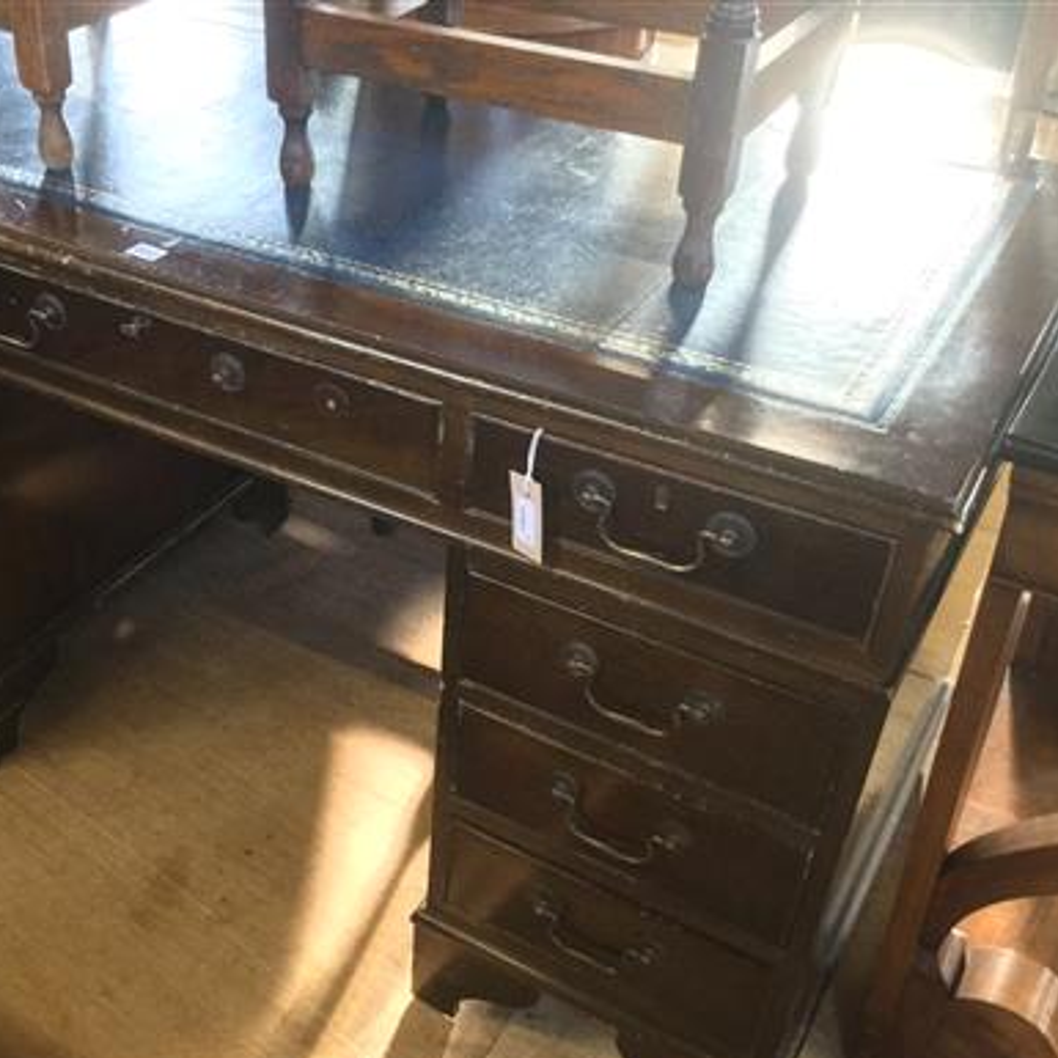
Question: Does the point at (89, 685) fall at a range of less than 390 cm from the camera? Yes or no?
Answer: Yes.

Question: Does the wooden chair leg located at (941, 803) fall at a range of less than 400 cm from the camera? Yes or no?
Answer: Yes.

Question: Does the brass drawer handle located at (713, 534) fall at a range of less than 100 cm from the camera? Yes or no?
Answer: No.

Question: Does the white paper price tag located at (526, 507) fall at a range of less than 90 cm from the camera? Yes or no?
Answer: No.

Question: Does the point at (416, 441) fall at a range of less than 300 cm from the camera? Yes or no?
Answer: Yes.

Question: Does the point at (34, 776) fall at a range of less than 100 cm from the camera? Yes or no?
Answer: No.

